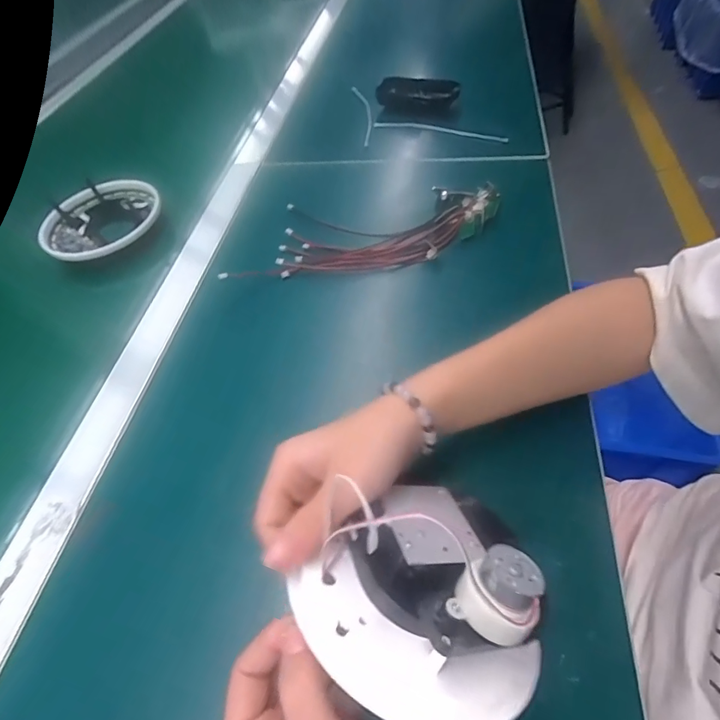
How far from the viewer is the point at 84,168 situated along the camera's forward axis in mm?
1891

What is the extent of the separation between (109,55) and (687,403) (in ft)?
6.89

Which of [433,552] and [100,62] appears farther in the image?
[100,62]

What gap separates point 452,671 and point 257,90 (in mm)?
1990

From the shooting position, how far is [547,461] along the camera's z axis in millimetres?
283

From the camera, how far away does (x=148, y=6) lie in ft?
4.73

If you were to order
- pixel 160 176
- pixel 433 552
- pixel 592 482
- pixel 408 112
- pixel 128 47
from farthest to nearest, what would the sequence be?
1. pixel 160 176
2. pixel 128 47
3. pixel 408 112
4. pixel 592 482
5. pixel 433 552

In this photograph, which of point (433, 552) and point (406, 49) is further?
point (406, 49)

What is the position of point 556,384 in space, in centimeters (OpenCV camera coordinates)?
(12.9, 1.6, 27.5)

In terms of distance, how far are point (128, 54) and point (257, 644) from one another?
2.06m

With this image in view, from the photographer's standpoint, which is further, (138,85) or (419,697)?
(138,85)

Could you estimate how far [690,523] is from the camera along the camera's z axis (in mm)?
347

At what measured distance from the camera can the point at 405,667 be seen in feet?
0.55

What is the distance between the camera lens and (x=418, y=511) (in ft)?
0.70

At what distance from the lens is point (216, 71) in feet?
5.37

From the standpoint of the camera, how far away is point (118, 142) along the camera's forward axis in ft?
6.11

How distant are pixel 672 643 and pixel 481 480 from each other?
0.563 feet

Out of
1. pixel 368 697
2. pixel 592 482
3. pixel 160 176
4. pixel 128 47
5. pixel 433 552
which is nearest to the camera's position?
pixel 368 697

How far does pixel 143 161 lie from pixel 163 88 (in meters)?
0.38

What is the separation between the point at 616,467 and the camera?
75.5 cm

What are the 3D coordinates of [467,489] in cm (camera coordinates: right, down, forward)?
(7.4, 8.8, 28.7)

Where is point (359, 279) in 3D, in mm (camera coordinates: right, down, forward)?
(-1, -80, 415)
